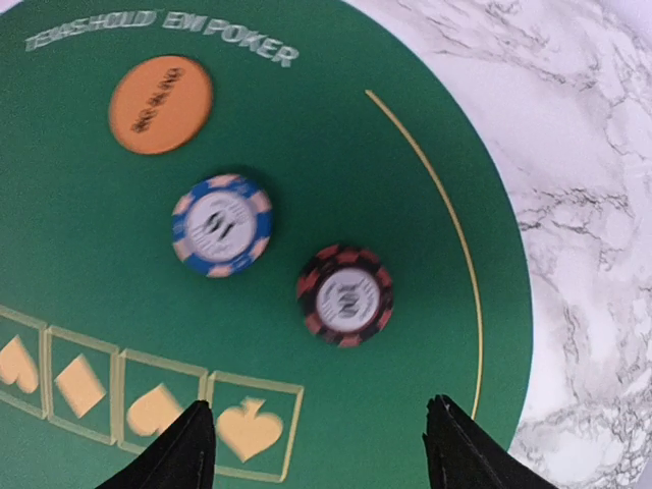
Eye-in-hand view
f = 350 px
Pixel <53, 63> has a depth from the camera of 13.9cm.
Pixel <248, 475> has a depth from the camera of 15.1cm.
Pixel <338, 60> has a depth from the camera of 15.4cm.
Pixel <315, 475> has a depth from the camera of 15.4cm.
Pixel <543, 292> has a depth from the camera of 16.9cm.
